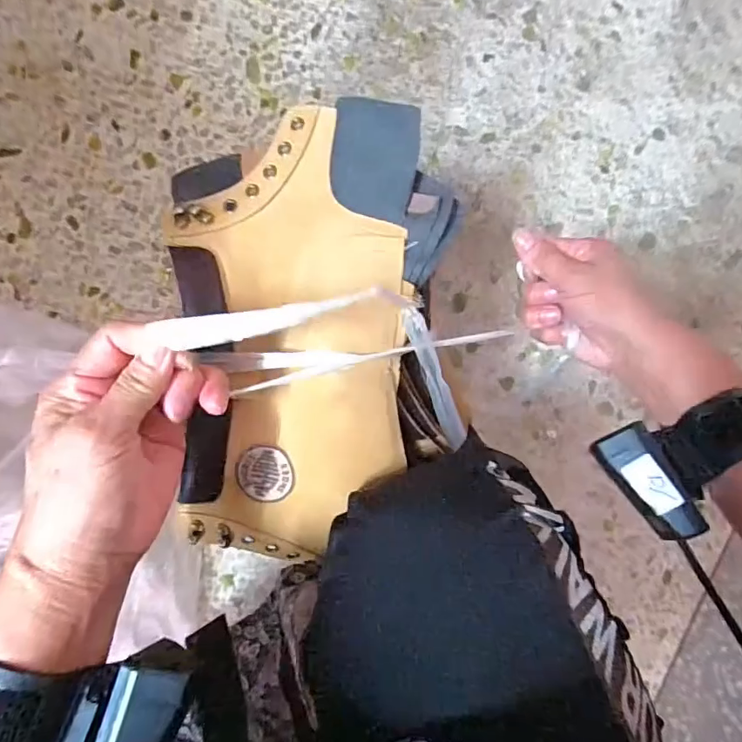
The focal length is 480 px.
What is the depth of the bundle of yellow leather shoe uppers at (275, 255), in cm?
30.1
